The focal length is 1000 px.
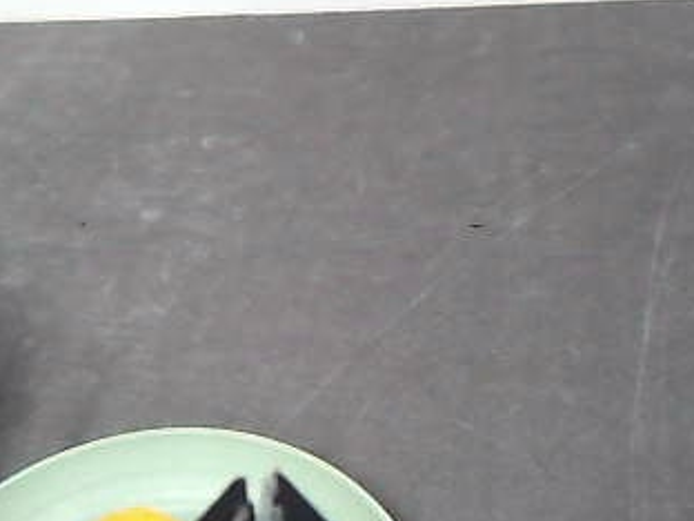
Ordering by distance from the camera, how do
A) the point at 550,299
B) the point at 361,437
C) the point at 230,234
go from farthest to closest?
the point at 230,234 → the point at 550,299 → the point at 361,437

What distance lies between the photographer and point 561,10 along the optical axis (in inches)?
29.92

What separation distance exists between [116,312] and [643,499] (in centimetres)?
26.6

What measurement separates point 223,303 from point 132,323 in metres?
0.05

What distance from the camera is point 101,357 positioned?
482 millimetres

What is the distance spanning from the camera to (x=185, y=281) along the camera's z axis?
1.725 ft

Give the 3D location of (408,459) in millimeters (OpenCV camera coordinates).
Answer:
(26, 84, 420)

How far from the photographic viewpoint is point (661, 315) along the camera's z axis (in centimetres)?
48.4

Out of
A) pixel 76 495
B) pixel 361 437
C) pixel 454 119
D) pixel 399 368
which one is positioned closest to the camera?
pixel 76 495

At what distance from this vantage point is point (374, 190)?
584 millimetres

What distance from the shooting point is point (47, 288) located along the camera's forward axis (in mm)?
527

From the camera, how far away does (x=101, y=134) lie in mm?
657

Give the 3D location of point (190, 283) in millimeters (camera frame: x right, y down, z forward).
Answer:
(-83, 12, 524)

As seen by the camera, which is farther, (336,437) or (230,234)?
(230,234)

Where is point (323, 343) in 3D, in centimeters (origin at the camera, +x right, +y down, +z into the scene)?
(-1.1, 4.0, 48.1)

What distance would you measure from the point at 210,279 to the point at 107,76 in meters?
0.26

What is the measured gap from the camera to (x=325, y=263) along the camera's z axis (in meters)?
0.53

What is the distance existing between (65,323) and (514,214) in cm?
24.7

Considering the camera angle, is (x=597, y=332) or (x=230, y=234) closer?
(x=597, y=332)

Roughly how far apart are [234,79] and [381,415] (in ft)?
1.13

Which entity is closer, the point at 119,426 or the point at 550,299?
the point at 119,426

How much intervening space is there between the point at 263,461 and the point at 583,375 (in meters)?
0.15

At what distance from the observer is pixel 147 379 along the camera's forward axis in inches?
18.40
